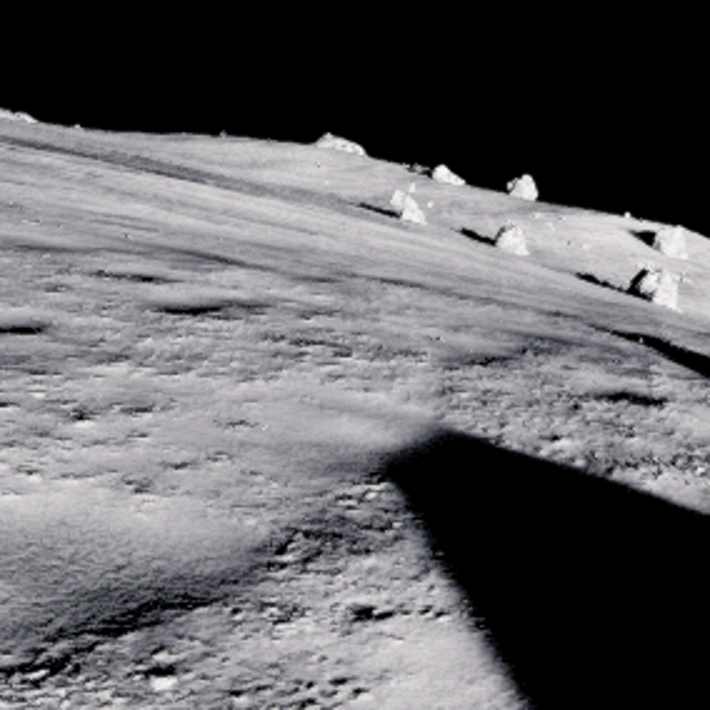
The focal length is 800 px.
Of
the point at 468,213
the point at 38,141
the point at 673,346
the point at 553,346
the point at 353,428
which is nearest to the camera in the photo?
the point at 353,428

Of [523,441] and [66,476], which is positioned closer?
[66,476]

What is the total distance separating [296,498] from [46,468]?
3.02ft

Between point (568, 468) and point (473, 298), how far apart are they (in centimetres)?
599

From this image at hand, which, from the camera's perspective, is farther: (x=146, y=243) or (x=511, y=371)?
(x=146, y=243)

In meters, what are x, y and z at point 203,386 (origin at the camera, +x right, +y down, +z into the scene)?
(-0.77, 0.16, 4.50)

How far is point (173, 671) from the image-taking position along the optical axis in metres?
2.17

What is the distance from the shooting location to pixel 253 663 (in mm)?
2222

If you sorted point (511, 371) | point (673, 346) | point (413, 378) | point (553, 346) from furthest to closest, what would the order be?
1. point (673, 346)
2. point (553, 346)
3. point (511, 371)
4. point (413, 378)

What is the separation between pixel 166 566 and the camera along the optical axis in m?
2.66

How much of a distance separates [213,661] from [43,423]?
1818 millimetres

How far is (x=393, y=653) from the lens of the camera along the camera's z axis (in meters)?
2.31

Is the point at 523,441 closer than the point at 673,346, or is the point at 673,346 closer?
the point at 523,441

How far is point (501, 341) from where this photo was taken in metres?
6.83

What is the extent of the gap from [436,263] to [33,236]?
8.17m

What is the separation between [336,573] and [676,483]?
2.14m

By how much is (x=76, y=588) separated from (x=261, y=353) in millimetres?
2906

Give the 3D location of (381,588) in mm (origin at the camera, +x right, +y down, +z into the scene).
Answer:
(103, 761, 2653)

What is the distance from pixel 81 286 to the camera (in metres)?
6.42

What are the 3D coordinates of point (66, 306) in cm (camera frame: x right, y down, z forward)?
(-186, -33, 577)

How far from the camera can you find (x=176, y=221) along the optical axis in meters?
12.4

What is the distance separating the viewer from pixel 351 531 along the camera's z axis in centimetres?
303

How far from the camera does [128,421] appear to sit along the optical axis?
3852 millimetres
